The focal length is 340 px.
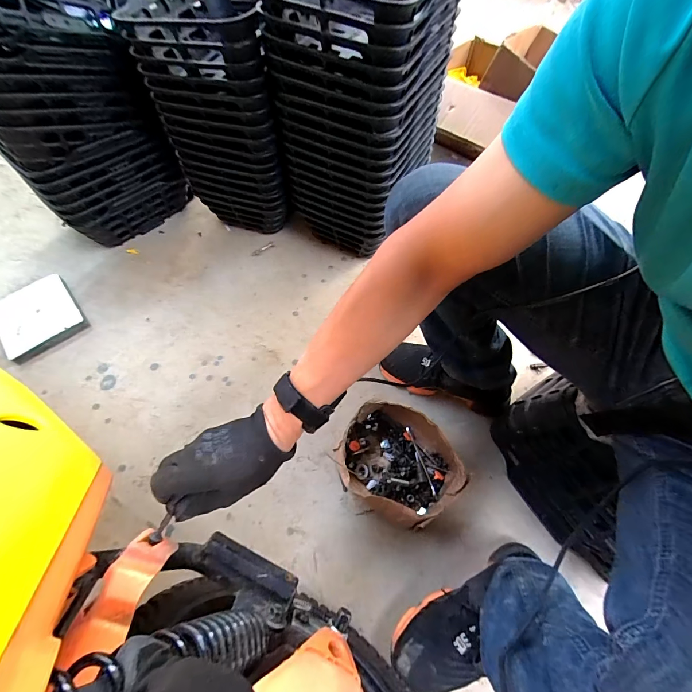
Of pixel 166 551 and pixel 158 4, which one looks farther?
pixel 158 4

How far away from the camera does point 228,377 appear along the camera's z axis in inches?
28.71

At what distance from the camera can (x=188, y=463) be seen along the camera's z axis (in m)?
0.326

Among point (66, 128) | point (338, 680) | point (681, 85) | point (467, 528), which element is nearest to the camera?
point (681, 85)

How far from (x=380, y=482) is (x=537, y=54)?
1.373m

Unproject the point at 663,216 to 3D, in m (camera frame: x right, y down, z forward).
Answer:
(0.198, -0.082, 0.204)

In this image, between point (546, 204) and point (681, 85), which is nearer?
point (681, 85)

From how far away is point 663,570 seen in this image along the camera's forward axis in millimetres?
249

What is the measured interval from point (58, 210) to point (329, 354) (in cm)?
83.1

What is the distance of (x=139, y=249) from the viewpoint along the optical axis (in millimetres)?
907

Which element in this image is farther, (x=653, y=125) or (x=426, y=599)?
(x=426, y=599)

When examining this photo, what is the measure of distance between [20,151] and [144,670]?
2.953 ft

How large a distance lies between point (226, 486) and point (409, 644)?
374 millimetres

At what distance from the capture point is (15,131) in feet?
2.069

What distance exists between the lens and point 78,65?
0.631 meters

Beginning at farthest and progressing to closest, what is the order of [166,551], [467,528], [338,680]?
[467,528] → [166,551] → [338,680]

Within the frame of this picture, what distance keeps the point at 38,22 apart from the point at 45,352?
61.7 cm

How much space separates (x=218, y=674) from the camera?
0.180 meters

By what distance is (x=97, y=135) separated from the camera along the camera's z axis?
0.710 metres

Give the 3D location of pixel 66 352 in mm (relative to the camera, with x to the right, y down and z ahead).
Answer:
(-622, 12, 760)

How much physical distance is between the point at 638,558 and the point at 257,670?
1.084ft

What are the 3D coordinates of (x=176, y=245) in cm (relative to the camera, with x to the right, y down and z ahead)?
(-46.0, -27.5, 90.9)

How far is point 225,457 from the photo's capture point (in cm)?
32.9
